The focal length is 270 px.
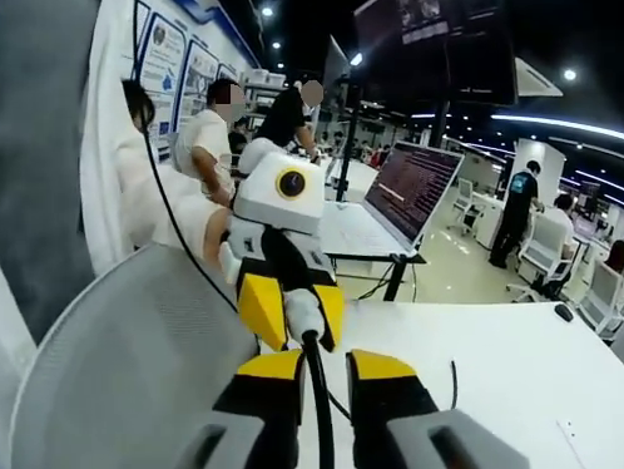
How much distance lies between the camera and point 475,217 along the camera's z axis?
380.8 cm

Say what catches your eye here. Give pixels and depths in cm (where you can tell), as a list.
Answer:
- gland [303,310]: 15.2 cm
- cable [321,433]

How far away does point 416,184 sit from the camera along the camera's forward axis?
1.987 feet

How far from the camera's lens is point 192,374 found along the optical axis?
26.2 cm

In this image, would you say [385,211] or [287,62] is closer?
[385,211]

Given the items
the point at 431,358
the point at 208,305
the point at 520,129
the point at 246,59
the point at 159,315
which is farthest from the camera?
the point at 520,129

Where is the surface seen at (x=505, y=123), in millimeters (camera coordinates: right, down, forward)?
(4024, -2368, 4097)

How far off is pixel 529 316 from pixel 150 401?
0.967 metres

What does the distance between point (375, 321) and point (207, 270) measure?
382 millimetres

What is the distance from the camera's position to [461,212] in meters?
4.001

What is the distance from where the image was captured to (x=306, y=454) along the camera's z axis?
25.8 centimetres

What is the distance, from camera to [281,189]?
22.2 cm

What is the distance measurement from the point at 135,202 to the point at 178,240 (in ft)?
0.233

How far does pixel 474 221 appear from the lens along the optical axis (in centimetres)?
382.4

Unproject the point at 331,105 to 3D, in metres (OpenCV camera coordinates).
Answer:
(0.097, -0.708, 1.334)

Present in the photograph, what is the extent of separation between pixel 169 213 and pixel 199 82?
9.469 ft

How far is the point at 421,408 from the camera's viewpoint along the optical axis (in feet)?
0.202

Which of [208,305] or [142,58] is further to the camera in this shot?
[142,58]
